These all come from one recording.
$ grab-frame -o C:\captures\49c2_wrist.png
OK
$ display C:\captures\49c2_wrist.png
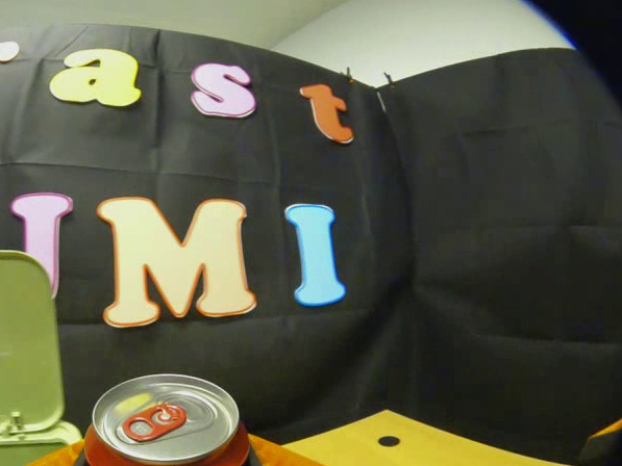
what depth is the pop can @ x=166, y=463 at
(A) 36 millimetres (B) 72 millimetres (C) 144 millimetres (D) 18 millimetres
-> (B) 72 millimetres
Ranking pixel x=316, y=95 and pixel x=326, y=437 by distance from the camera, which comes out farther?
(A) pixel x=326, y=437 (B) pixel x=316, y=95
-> (B) pixel x=316, y=95
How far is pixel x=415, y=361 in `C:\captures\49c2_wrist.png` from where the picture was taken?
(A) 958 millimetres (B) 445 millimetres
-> (A) 958 millimetres
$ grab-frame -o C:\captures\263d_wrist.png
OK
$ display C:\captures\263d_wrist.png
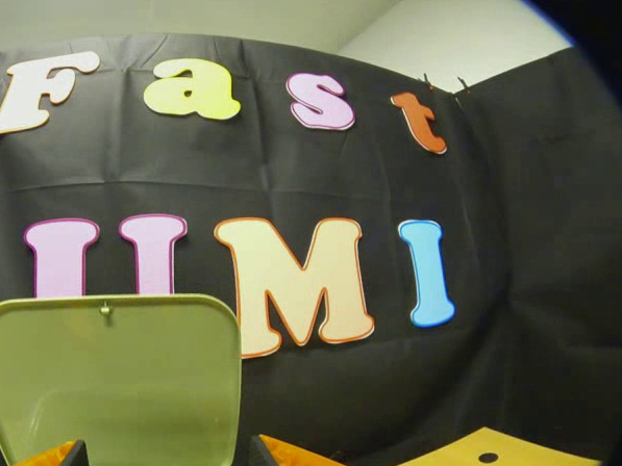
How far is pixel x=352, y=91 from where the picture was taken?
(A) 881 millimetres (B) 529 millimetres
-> (A) 881 millimetres
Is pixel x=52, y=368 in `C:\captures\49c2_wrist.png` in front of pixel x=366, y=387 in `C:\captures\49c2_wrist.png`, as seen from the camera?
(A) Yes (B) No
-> (A) Yes
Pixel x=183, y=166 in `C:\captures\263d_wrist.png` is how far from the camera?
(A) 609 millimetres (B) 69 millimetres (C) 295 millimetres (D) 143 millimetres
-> (A) 609 millimetres
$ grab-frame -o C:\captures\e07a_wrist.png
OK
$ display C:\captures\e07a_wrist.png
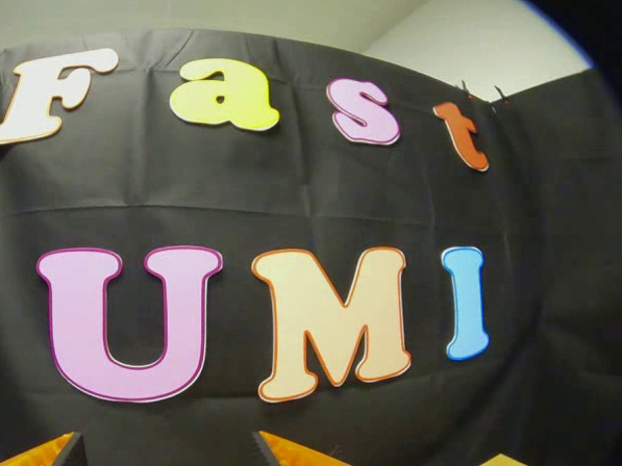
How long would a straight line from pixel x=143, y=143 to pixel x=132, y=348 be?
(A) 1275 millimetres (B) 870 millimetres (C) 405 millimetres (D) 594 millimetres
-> (C) 405 millimetres
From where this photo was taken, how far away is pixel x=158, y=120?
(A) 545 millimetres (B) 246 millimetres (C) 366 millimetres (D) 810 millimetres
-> (A) 545 millimetres
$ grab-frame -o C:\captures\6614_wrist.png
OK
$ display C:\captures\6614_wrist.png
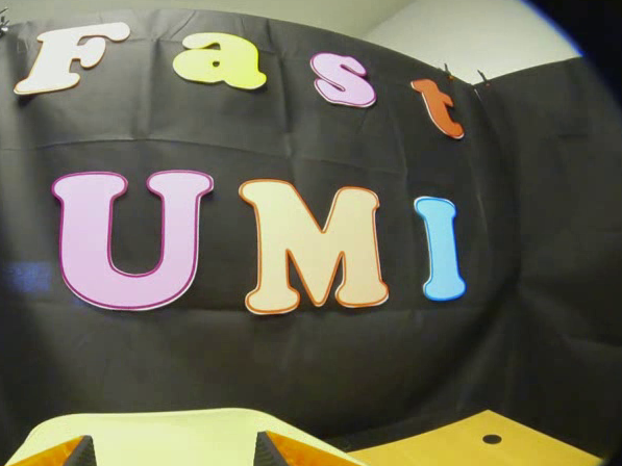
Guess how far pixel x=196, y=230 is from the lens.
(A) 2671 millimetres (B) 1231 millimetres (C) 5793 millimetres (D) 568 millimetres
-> (D) 568 millimetres
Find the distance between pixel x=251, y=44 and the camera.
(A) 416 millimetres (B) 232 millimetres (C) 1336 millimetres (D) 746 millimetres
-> (D) 746 millimetres
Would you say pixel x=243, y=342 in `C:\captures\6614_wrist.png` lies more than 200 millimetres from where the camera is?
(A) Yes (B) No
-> (A) Yes
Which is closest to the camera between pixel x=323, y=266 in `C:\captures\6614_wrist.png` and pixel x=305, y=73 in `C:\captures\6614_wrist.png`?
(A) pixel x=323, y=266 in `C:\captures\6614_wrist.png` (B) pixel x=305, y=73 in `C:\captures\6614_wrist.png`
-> (A) pixel x=323, y=266 in `C:\captures\6614_wrist.png`
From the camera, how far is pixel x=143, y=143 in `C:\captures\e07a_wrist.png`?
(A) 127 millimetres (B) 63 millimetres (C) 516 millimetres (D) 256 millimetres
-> (C) 516 millimetres
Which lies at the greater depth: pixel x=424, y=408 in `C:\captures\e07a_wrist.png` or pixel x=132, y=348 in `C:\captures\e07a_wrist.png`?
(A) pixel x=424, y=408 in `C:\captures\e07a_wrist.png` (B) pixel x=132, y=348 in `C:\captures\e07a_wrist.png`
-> (A) pixel x=424, y=408 in `C:\captures\e07a_wrist.png`
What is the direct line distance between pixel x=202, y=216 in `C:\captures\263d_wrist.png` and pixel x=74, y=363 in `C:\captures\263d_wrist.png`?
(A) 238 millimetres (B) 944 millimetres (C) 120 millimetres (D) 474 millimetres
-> (D) 474 millimetres
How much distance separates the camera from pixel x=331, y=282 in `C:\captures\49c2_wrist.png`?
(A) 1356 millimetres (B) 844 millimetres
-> (B) 844 millimetres
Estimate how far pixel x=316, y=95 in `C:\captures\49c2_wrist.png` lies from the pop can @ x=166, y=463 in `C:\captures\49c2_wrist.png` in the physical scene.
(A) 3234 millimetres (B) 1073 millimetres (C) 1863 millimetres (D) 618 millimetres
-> (B) 1073 millimetres
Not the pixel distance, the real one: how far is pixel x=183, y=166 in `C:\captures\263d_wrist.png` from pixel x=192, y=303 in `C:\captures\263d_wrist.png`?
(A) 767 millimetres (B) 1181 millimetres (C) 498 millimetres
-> (C) 498 millimetres
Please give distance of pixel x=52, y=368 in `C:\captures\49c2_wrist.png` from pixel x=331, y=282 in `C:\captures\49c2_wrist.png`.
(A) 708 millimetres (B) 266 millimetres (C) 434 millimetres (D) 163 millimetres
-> (A) 708 millimetres
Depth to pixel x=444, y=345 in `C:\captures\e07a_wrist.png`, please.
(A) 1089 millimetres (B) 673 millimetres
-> (B) 673 millimetres
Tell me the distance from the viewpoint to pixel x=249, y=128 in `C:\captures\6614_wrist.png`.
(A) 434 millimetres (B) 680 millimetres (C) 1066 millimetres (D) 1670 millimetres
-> (B) 680 millimetres
